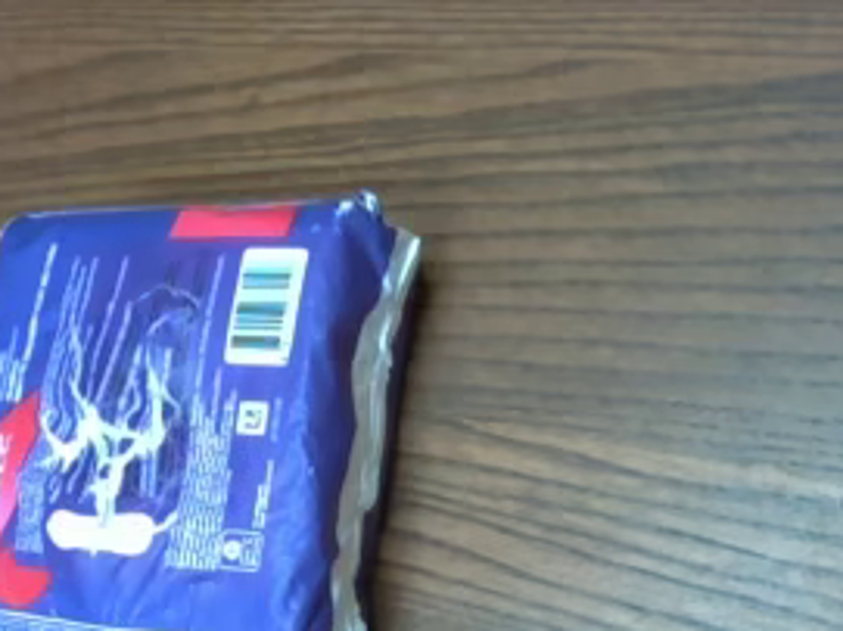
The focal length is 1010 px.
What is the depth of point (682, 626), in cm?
27.0
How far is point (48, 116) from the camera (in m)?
0.384
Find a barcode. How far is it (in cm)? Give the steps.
Pixel: (272, 265)
Endpoints: (254, 364), (276, 251)
Apparent size = √((276 − 254)² + (364 − 251)²) = 115 px
True size ≈ 3.1 cm
Depth = focal length × true size / apparent size = 1010 × 3.1 / 115 = 27.2 cm
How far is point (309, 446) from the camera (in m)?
0.254
